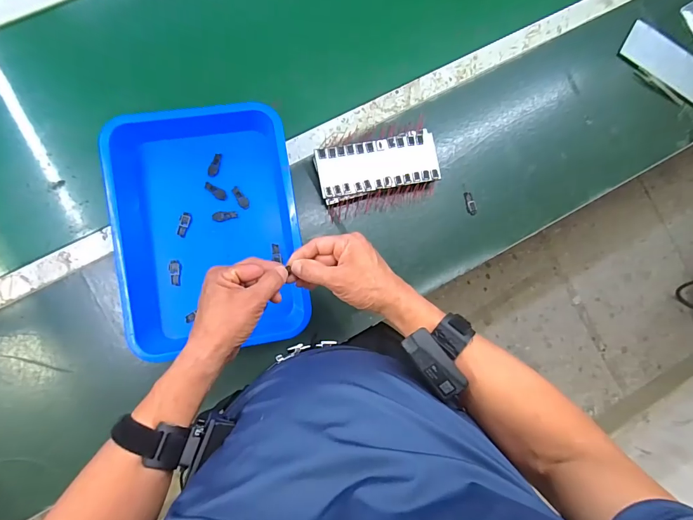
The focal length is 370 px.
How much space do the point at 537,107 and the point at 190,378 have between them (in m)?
0.71

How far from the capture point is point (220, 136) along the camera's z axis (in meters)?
0.59

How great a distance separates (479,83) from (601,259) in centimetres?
115.3

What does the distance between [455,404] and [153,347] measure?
1.442 feet

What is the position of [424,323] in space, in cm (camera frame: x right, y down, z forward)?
(8.4, 6.8, 40.1)

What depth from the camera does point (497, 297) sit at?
4.695ft

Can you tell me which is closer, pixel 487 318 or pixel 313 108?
pixel 313 108

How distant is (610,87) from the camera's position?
0.68 meters

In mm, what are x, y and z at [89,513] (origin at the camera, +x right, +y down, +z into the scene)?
(-196, 193, 282)

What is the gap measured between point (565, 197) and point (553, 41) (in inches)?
11.38

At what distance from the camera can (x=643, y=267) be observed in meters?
1.49

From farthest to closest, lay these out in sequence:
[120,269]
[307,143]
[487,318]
[487,318], [307,143], [120,269]

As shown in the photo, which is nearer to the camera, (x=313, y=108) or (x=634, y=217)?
(x=313, y=108)

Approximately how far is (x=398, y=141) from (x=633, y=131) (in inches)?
17.67

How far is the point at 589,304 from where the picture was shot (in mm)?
1479

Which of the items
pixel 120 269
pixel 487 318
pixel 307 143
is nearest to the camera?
pixel 120 269

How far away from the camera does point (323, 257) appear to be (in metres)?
0.44

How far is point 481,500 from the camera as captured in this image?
235 mm

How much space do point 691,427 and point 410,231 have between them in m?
1.29

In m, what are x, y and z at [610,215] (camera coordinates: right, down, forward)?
(1.058, -0.177, 1.481)

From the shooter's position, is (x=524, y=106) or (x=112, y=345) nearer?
(x=112, y=345)

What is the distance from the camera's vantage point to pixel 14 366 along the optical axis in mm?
539

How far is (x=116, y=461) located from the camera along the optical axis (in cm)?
30.4
